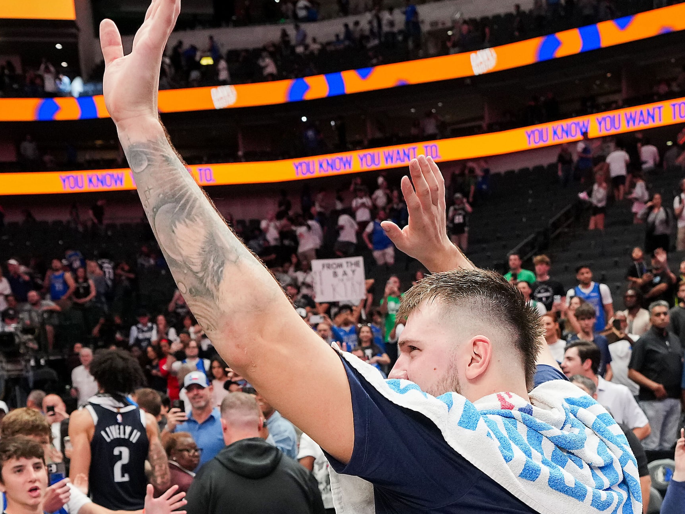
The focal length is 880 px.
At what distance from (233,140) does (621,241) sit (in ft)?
54.1

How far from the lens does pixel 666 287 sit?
384 inches

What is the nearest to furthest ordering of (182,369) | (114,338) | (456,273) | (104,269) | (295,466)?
(456,273), (295,466), (182,369), (114,338), (104,269)

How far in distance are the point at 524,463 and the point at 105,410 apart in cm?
436

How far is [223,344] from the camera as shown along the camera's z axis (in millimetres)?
1323

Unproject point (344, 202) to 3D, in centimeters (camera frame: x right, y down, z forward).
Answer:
(5, -147, 2410)

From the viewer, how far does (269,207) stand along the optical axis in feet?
96.6

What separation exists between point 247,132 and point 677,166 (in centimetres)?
1479

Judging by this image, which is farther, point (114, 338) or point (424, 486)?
point (114, 338)

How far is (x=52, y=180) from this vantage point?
2552 centimetres

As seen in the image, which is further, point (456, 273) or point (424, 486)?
point (456, 273)

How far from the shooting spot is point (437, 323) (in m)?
1.61

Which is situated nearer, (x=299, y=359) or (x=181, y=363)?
(x=299, y=359)

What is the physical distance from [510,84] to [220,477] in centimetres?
2443

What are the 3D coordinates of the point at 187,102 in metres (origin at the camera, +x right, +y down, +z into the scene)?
(-4.65, -4.59, 26.27)

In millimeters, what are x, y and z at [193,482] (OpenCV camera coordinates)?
(-758, 1145, 4390)

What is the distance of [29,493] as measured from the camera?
136 inches

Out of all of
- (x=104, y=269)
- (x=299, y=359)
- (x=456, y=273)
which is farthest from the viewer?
(x=104, y=269)

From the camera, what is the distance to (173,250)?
1360mm

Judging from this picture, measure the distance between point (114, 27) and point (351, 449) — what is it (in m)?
0.79

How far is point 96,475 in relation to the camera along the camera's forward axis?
5372 mm

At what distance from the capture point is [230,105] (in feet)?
86.2

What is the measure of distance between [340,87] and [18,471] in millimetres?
23123
